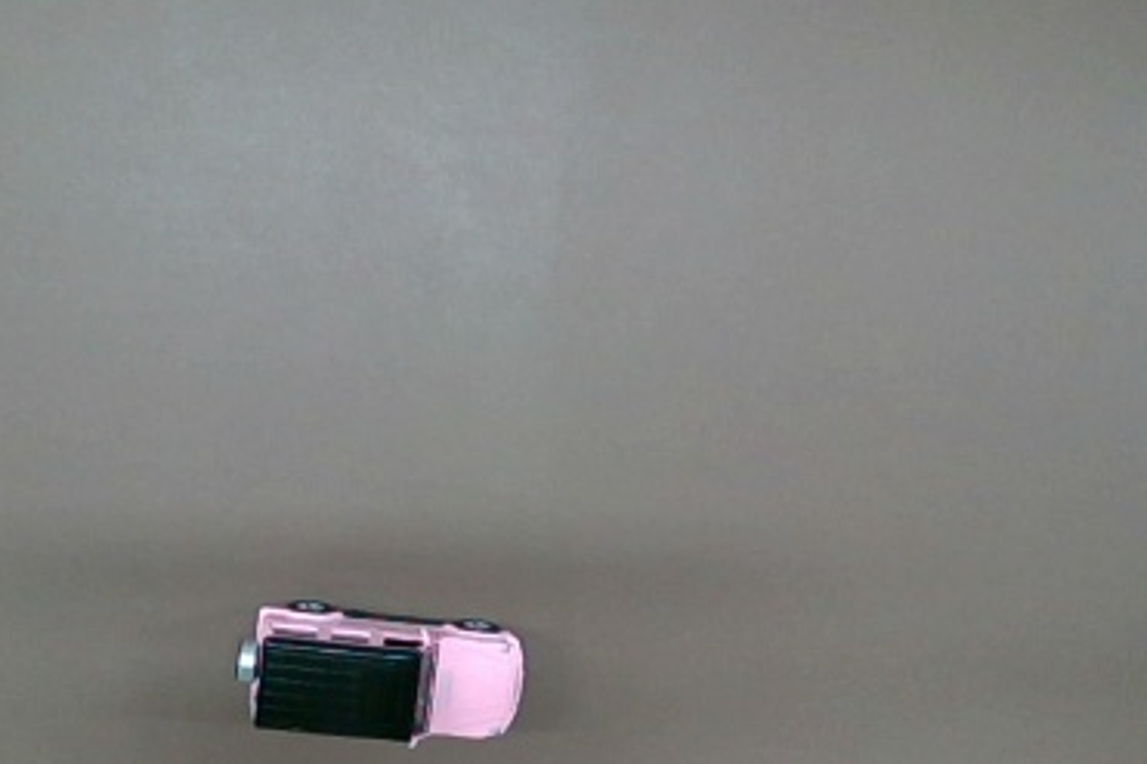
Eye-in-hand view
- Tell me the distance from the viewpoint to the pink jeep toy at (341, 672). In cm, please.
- around 53.1 cm
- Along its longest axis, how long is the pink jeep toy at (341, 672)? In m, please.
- around 0.128 m
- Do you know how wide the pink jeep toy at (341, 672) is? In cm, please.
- around 5.5 cm
